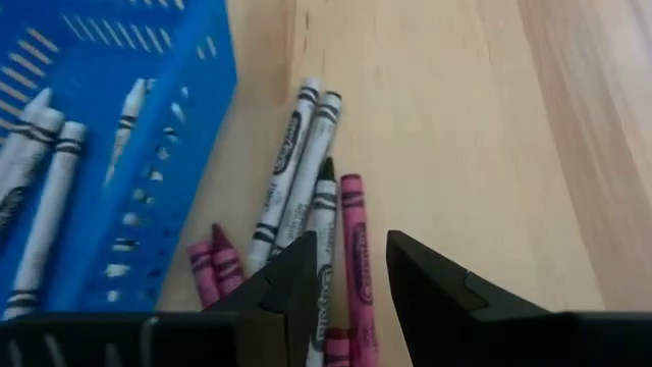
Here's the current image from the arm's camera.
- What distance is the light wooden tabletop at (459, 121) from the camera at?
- roughly 5.4 in
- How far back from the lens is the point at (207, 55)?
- roughly 4.1 in
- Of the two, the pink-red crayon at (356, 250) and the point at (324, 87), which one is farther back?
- the point at (324, 87)
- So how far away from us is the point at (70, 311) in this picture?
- roughly 2.8 in
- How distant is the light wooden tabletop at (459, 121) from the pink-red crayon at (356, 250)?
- roughly 2.8 in
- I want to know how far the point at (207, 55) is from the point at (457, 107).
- roughly 4.0 in
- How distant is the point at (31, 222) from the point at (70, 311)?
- roughly 3.4 in
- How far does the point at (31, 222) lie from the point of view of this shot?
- roughly 5.2 in
